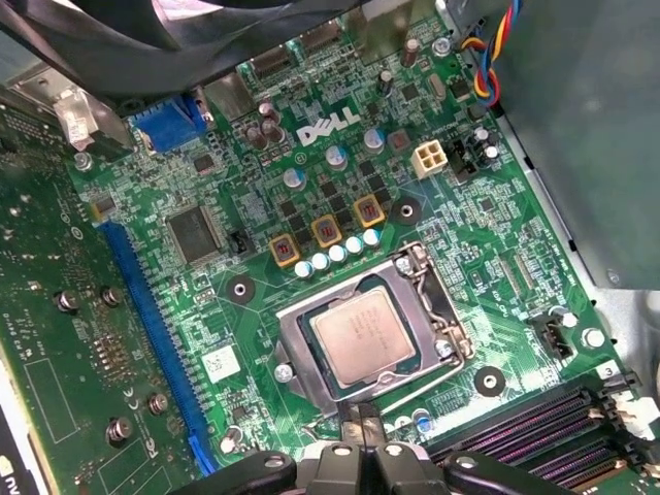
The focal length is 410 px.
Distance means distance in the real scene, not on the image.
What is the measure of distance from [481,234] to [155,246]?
135 millimetres

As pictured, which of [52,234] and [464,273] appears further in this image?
[464,273]

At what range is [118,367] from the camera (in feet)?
0.43

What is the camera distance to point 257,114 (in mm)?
172

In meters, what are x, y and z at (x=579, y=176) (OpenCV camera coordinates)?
(0.091, -0.028, 0.148)

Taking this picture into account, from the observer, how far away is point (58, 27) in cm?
9.1

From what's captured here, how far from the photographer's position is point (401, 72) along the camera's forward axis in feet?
0.56

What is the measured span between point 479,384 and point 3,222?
16.9cm

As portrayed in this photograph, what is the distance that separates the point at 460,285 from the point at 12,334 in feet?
0.48

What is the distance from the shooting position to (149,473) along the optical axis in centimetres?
12.3

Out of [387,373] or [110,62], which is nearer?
[110,62]

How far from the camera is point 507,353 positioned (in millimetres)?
161

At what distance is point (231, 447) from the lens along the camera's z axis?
0.15 m

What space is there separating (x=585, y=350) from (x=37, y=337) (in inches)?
7.35

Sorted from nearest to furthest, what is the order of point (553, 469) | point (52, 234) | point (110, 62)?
point (110, 62) → point (52, 234) → point (553, 469)

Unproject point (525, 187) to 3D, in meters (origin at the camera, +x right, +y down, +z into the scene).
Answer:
(0.080, -0.027, 0.165)

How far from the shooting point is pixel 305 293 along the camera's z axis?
6.52 inches
